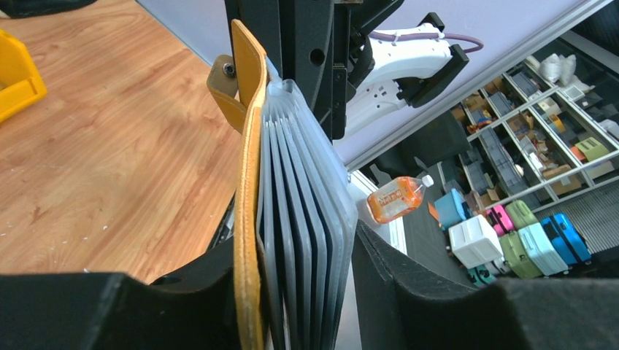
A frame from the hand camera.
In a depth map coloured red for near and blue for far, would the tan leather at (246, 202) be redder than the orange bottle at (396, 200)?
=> Yes.
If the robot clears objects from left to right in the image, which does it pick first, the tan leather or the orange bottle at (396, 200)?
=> The tan leather.
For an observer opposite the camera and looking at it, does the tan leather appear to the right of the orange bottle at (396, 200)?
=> Yes.
